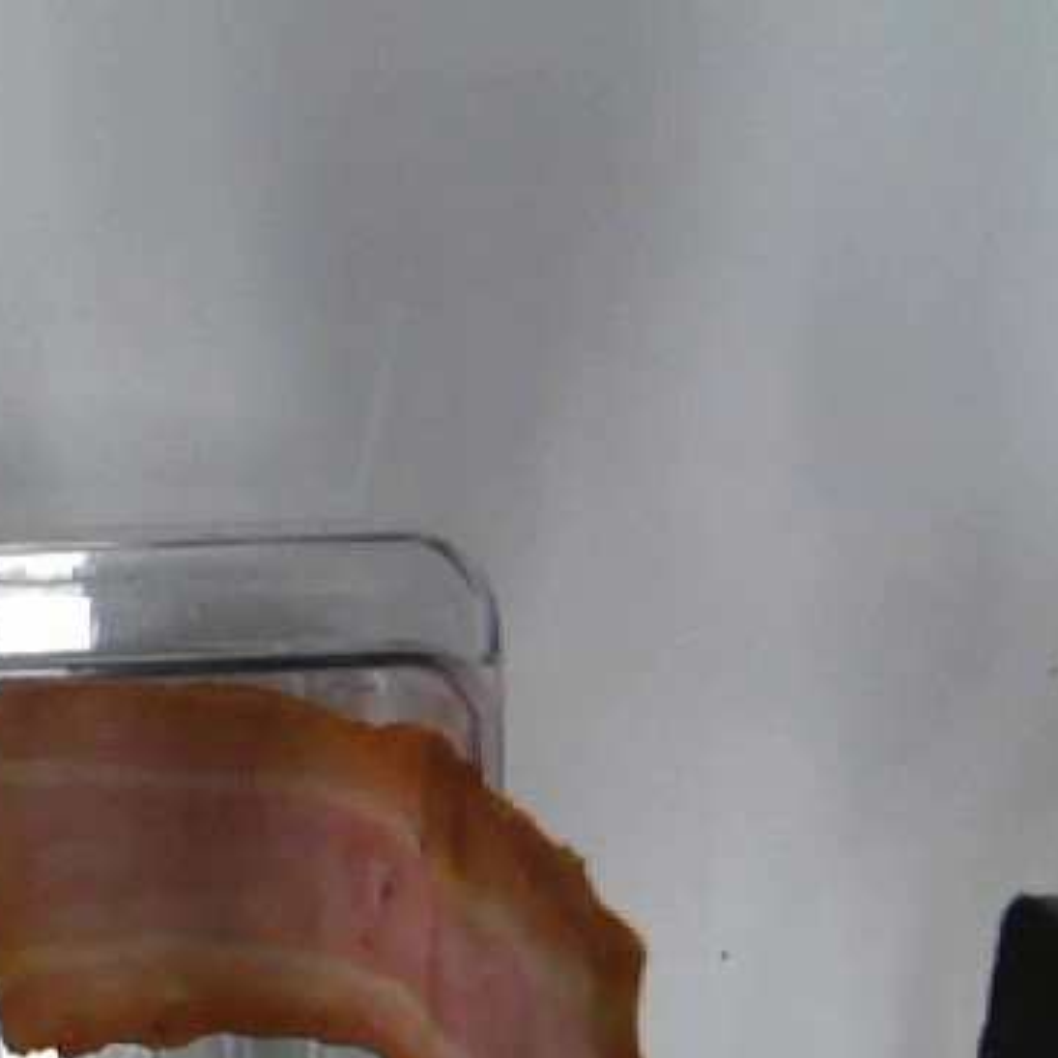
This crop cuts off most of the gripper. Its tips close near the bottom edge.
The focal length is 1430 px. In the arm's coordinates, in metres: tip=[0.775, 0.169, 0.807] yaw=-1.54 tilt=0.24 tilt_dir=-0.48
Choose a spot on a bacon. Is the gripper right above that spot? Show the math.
Bacon: pixel (305, 929)
Where the gripper would land: (347, 811)
Error right in the image ≈ -0.006 m
Error up in the image ≈ -0.017 m
Image right, in the arm's axes = (cos(yaw), sin(yaw)) = (cos(-1.54), sin(-1.54)) = (0.031, -1.000)
Image up, in the arm's axes = (-sin(yaw), cos(yaw)) = (1.000, 0.031)
Move = error right * image right + error up * image up = -0.006 * (0.031, -1.000) + (-0.017) * (1.000, 0.031) = (-0.017, 0.005) m
Target = tip + move = (0.775, 0.169) + (-0.017, 0.005) = (0.758, 0.174) m
Distance to move = sqrt((-0.017)^2 + 0.005^2) = 0.018 m
Lined up (within 0.02 m)? 0.018 < 0.02, so yes
